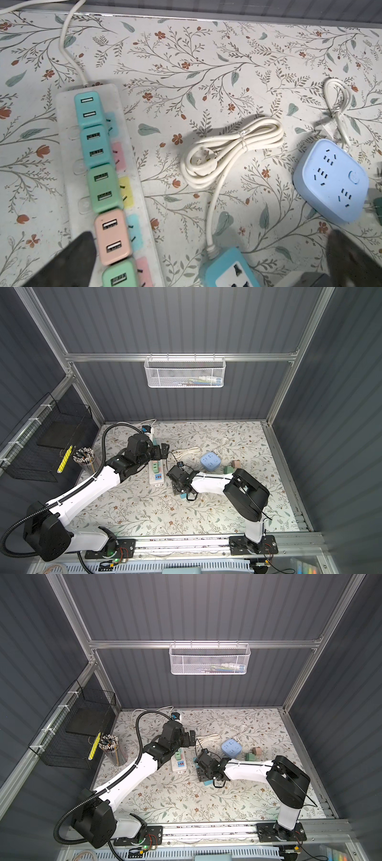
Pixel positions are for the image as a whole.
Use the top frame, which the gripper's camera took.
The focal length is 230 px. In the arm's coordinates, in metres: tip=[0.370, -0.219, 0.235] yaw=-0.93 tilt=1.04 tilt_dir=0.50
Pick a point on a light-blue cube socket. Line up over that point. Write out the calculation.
Light-blue cube socket: at (331, 180)
Where the gripper would land: (165, 260)
Gap right in the image ≈ 0.232 m
Gap up in the image ≈ 0.093 m
Image right, in the arm's axes = (cos(yaw), sin(yaw)) = (cos(-0.93), sin(-0.93)) = (0.598, -0.802)
Image up, in the arm's axes = (-sin(yaw), cos(yaw)) = (0.802, 0.598)
Move = gap right × image right + gap up × image up = 0.232 × (0.598, -0.802) + 0.093 × (0.802, 0.598) = (0.213, -0.130) m
Target = tip + move = (0.370, -0.219) + (0.213, -0.130) = (0.583, -0.349) m
Distance to move = √(0.213² + (-0.130)²) = 0.250 m
Lined up before the move (within 0.02 m)? 0.250 ≥ 0.02, so no
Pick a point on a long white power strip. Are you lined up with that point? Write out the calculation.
Long white power strip: at (136, 175)
Where the gripper would land: (165, 260)
Gap right in the image ≈ -0.045 m
Gap up in the image ≈ 0.081 m
Image right, in the arm's axes = (cos(yaw), sin(yaw)) = (cos(-0.93), sin(-0.93)) = (0.598, -0.802)
Image up, in the arm's axes = (-sin(yaw), cos(yaw)) = (0.802, 0.598)
Move = gap right × image right + gap up × image up = -0.045 × (0.598, -0.802) + 0.081 × (0.802, 0.598) = (0.038, 0.085) m
Target = tip + move = (0.370, -0.219) + (0.038, 0.085) = (0.408, -0.134) m
Distance to move = √(0.038² + 0.085²) = 0.093 m
Lined up (within 0.02 m)? 0.093 ≥ 0.02, so no
